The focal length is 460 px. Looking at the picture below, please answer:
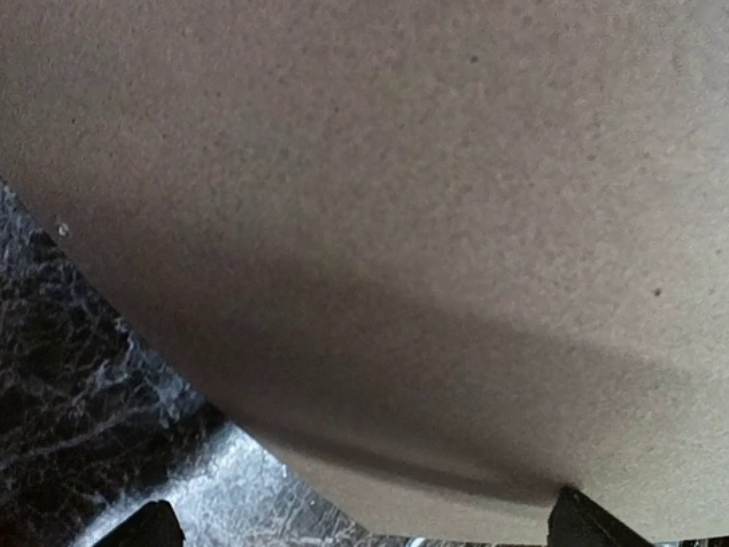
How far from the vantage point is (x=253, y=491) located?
0.129m

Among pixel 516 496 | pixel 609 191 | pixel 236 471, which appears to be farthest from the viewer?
pixel 236 471

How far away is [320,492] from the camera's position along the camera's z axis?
0.140 metres

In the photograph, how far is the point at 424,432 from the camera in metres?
0.087

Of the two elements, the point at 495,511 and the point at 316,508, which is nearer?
the point at 495,511

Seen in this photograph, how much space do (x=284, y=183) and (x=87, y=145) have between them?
0.038 metres

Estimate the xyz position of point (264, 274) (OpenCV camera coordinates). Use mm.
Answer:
(-16, 0, 71)

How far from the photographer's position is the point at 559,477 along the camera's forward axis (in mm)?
84

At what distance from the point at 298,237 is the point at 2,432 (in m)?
0.095

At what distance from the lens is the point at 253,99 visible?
0.051 m

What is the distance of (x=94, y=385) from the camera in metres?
0.102

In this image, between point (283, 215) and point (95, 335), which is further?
point (95, 335)

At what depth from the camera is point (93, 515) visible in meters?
0.098

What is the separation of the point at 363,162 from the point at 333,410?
0.059m

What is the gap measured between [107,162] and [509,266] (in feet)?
0.210

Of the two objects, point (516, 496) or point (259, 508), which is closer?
point (516, 496)

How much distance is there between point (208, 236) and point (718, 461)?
0.343 ft

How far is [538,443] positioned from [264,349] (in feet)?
0.181

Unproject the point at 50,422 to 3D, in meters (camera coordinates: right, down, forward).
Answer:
(-0.080, 0.038, 0.094)

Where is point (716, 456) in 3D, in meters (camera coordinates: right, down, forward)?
(0.069, 0.035, 0.066)

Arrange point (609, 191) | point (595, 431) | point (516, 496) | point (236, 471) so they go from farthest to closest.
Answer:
point (236, 471), point (516, 496), point (595, 431), point (609, 191)

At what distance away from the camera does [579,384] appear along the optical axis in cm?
6.4

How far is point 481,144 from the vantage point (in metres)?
0.045
